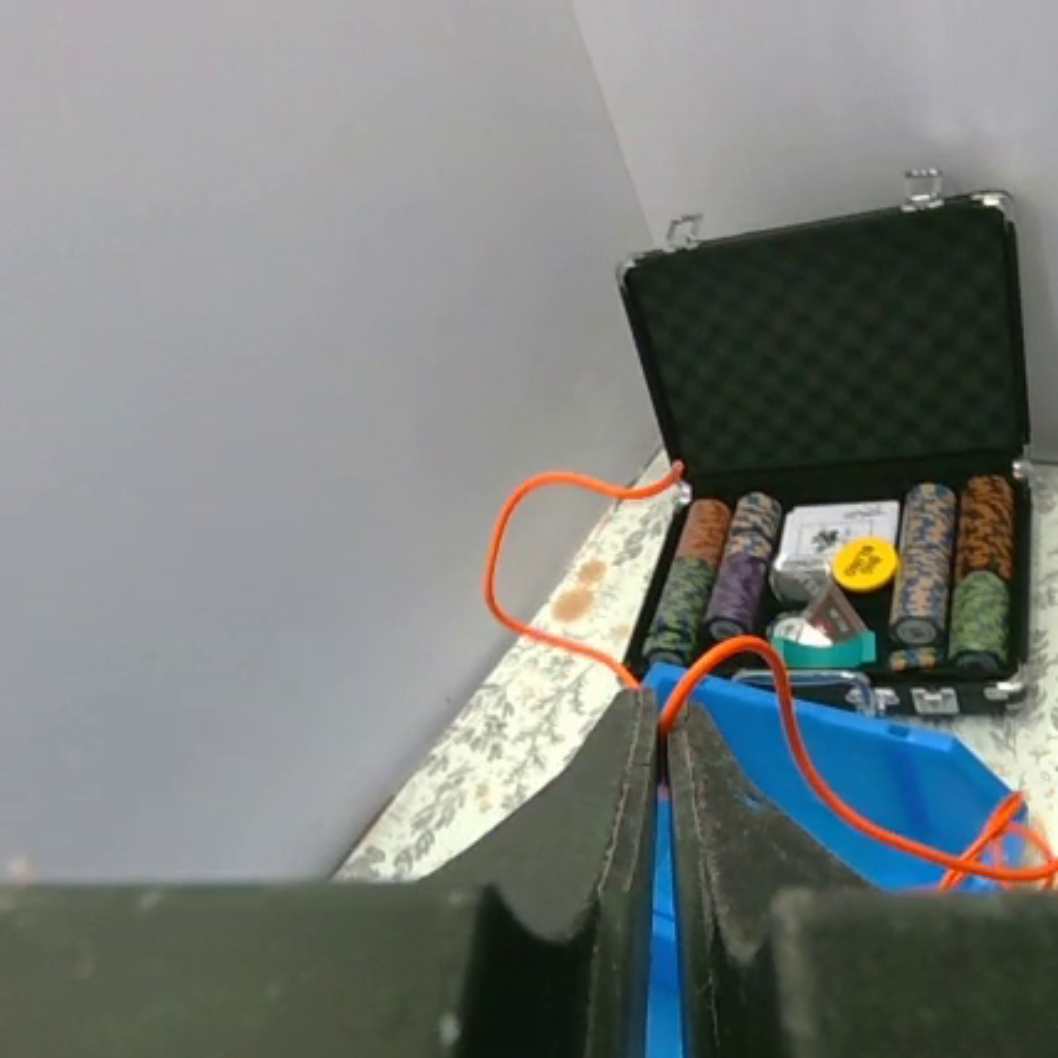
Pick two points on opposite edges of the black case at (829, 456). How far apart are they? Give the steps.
Real size ≈ 29.2 cm
Opposite edges: (673, 458), (1024, 454)
Apparent size = √((1024 - 673)² + (458 - 454)²) = 351 px
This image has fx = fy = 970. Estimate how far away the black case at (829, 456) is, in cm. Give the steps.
Distance = focal length × real size / apparent size = 970 × 29.2 / 351 = 80.7 cm
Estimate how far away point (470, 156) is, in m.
0.741
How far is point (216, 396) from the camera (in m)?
0.613
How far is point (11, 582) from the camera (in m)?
0.535
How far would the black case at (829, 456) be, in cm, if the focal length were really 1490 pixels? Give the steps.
Distance = focal length × real size / apparent size = 1490 × 29.2 / 351 = 124.0 cm
